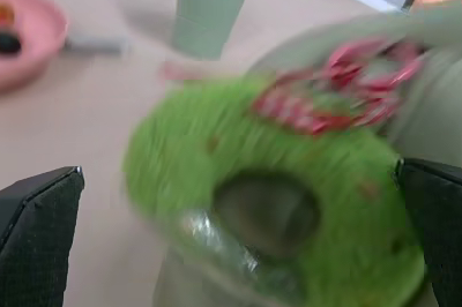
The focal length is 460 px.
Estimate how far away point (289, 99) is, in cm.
11.7
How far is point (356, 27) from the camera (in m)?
0.14
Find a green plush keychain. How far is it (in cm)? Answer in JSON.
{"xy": [288, 214], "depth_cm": 11.4}
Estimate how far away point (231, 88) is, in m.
0.12
